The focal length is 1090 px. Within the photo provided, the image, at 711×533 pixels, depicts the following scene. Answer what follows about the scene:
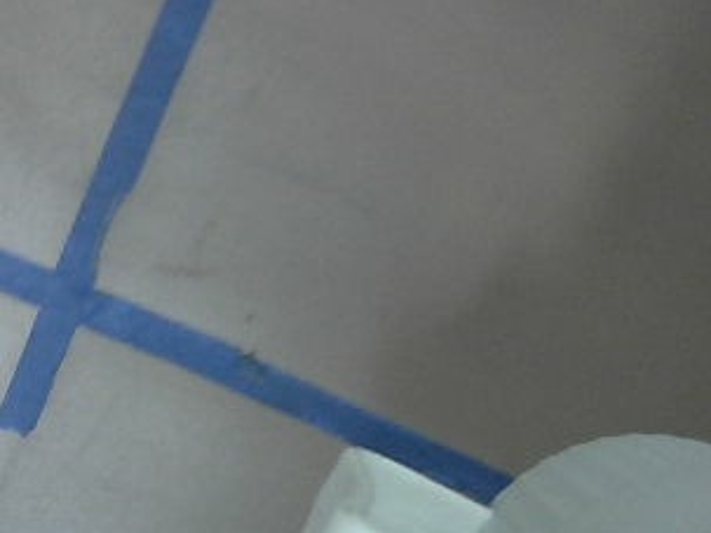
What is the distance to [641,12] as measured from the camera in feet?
0.931

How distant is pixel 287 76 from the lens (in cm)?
28.6

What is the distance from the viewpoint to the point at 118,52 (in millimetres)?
285

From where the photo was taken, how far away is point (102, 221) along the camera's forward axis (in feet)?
0.947

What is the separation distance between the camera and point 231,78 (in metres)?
0.286

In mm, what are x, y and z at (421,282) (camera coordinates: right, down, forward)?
(18, 4, 293)

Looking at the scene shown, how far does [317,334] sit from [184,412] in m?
0.042

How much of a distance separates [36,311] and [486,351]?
12.1cm

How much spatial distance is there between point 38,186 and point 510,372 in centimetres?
13.5

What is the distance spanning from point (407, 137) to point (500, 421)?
0.082 metres

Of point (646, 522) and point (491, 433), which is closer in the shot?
point (646, 522)

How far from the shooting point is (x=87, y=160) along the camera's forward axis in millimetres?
288

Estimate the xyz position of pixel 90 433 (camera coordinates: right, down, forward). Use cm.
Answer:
(-7.2, 4.6, 29.7)

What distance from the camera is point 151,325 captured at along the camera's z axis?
0.958 feet

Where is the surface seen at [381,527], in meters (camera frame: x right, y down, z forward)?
(0.003, 0.034, 0.139)

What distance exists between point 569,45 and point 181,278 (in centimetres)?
11.8

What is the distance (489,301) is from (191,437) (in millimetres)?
89

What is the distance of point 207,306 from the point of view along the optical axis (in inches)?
11.53

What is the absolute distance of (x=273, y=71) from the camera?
286 mm

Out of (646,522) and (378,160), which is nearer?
(646,522)
